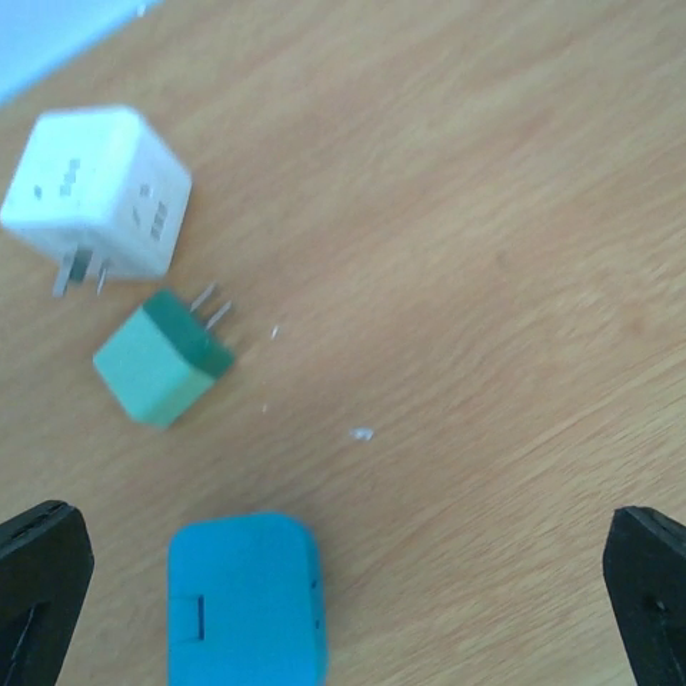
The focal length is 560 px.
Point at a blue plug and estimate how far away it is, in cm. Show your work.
Location: (246, 600)
Endpoints: (167, 599), (323, 599)
Span in the image = 323 - 167 = 156 px
Actual span: about 5.6 cm
Depth = focal length * actual span / span in the image = 560 * 5.6 / 156 = 20.1 cm
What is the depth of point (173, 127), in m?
0.307
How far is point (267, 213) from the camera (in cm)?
26.9
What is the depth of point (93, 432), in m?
0.252
